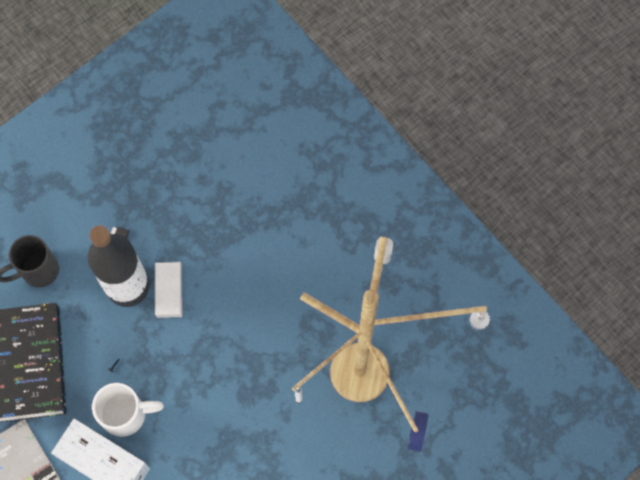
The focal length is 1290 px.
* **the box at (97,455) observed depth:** 208 cm
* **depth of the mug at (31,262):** 225 cm
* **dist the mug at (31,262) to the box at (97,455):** 38 cm
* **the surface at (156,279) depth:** 222 cm
